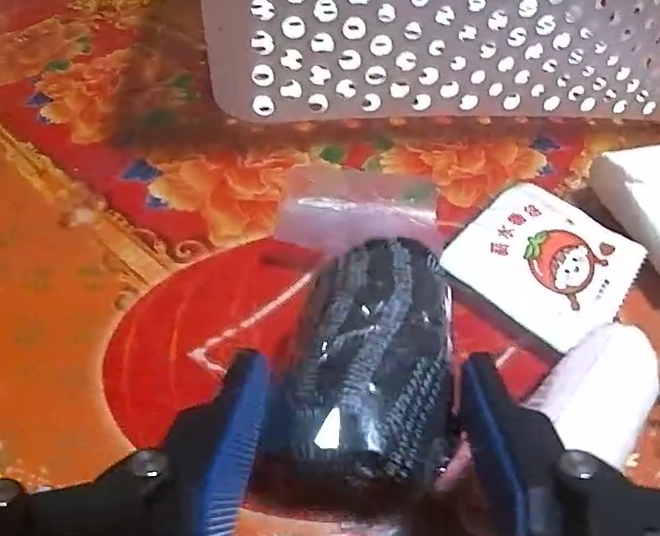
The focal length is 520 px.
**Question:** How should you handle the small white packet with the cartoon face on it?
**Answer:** Pinch it gently by an edge so that it doesn't crumple or tear.

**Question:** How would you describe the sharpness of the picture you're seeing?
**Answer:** Somewhat soft and grainy

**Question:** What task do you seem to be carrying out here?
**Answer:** Picking up a wrapped item

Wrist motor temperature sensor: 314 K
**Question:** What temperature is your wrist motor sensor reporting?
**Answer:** The wrist motor sensor is reporting 314 K.

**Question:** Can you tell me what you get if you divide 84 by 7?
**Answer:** Dividing 84 by 7 gives 12.

**Question:** Based on this photo, what's the distance between the spot at x=601, y=387 and pixel x=533, y=163? In centimetres, please. Leave out the unit.
**Answer:** 13.7

